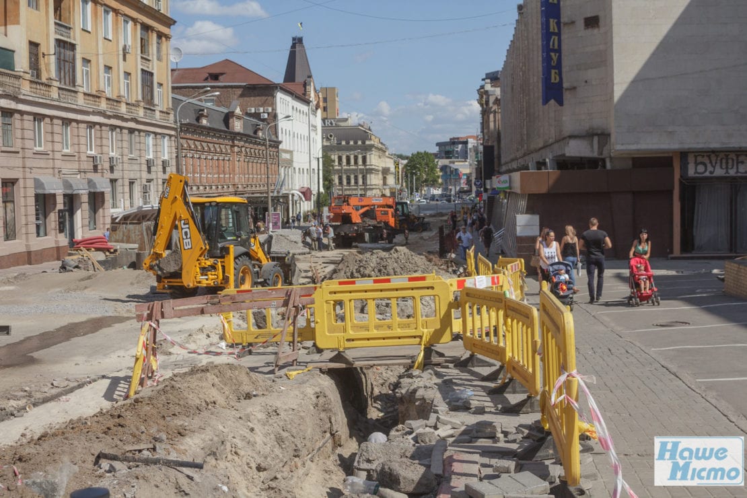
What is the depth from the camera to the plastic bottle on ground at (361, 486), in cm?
749.6
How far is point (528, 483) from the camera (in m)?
5.980
